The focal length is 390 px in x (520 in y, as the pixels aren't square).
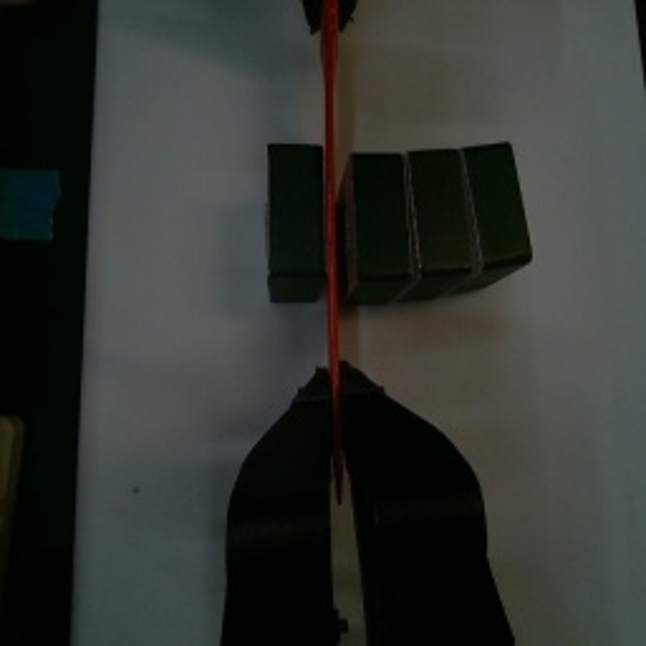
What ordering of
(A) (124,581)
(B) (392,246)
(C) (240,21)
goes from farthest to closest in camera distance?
1. (C) (240,21)
2. (A) (124,581)
3. (B) (392,246)

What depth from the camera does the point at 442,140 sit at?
171 mm

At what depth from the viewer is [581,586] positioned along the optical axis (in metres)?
0.16

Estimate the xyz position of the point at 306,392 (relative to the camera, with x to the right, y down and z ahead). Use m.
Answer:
(-0.005, 0.014, 0.114)

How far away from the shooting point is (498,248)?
12.6 centimetres

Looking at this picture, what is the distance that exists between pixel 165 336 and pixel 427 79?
0.14 m

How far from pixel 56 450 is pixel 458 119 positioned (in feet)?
0.64

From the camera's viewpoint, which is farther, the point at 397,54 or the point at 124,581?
the point at 397,54

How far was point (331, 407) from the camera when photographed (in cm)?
11.5

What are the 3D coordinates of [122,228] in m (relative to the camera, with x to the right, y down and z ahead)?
(-0.082, -0.031, 0.158)

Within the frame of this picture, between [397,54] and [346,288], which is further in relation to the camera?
[397,54]

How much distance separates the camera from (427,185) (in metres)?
0.13

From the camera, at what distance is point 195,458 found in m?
0.15

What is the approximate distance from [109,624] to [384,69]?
203 millimetres

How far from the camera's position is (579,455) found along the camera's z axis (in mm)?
162

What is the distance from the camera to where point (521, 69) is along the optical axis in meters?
0.18

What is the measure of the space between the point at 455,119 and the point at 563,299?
7.6 cm

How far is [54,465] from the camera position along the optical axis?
149mm

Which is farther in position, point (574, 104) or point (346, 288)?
point (574, 104)

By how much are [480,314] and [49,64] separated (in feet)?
0.65

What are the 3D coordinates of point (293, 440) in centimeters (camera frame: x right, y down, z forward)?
(-0.7, 1.9, 9.1)

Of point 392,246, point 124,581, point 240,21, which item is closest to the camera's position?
point 392,246

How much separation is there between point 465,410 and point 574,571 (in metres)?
0.07
